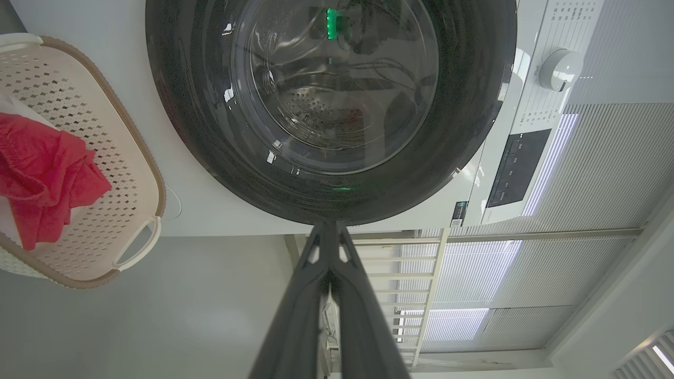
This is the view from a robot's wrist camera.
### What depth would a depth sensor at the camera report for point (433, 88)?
37.3 cm.

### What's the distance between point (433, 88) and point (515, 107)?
About 13.1 cm, straight-line.

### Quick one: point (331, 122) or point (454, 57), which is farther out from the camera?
Point (331, 122), it's more distant.

